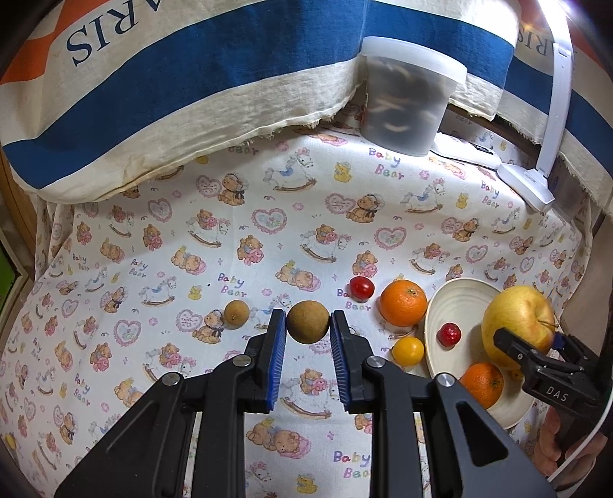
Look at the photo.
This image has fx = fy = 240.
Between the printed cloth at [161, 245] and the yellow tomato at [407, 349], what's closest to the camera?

the yellow tomato

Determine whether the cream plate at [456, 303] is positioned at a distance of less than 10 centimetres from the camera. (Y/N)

N

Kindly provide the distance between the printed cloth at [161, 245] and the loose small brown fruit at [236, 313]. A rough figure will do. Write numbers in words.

fifteen centimetres

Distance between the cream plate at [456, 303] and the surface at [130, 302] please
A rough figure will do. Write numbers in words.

thirty-nine centimetres

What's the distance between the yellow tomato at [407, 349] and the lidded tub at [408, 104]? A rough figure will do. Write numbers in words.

twenty-two centimetres

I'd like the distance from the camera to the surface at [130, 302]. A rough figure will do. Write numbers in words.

twenty-one centimetres

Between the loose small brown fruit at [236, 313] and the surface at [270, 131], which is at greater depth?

the loose small brown fruit at [236, 313]

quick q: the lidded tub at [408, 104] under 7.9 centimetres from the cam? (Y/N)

N

